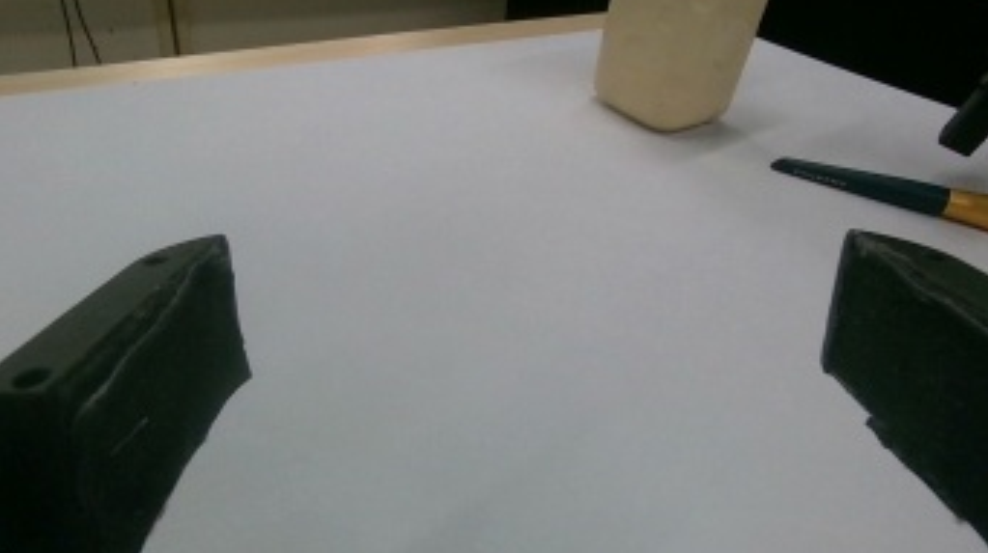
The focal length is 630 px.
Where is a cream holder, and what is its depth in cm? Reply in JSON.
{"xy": [685, 13], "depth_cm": 38.9}
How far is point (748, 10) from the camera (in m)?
0.404
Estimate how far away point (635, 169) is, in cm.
38.7
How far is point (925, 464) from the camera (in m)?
0.075
